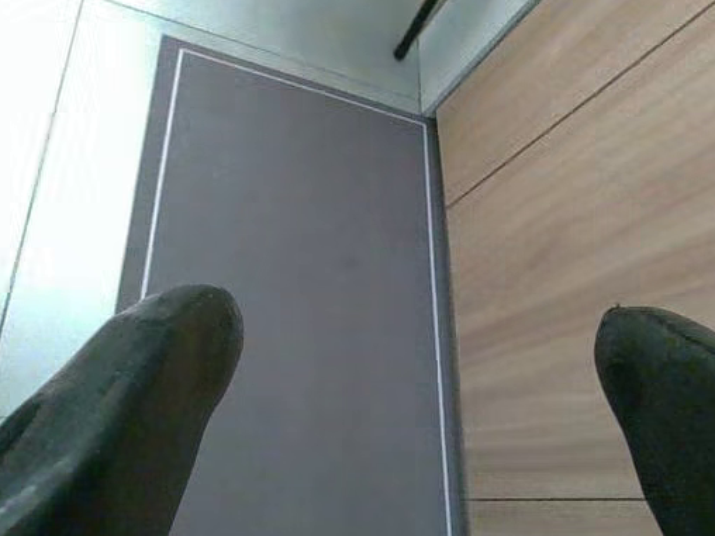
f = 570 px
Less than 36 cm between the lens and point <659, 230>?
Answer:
No
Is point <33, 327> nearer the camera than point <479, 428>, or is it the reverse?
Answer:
Point <33, 327>
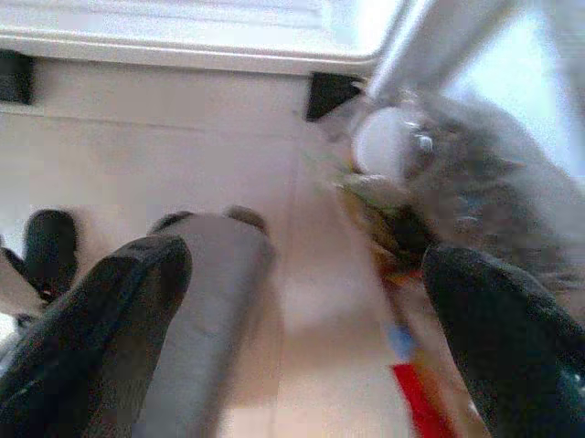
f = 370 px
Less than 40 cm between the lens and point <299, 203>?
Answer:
No
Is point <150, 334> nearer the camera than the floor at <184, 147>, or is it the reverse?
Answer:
Point <150, 334>
